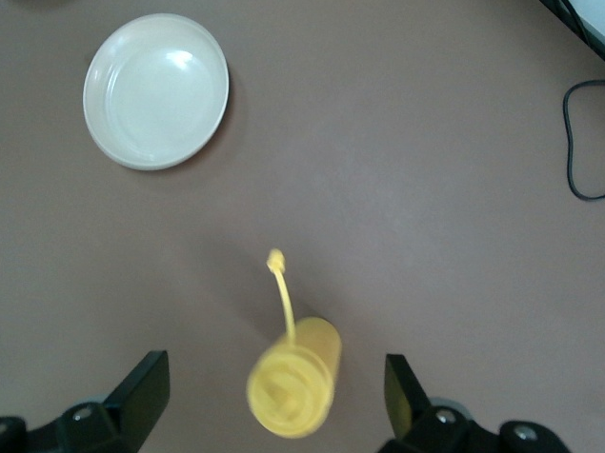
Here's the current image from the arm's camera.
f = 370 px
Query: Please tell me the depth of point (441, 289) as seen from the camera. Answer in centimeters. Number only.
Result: 41.6
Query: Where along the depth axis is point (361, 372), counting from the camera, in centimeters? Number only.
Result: 42.3
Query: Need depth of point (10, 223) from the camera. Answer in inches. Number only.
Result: 20.1
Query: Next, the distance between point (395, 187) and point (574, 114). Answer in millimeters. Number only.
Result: 212
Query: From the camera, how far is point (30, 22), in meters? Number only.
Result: 0.530
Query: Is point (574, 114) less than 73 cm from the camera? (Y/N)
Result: Y.
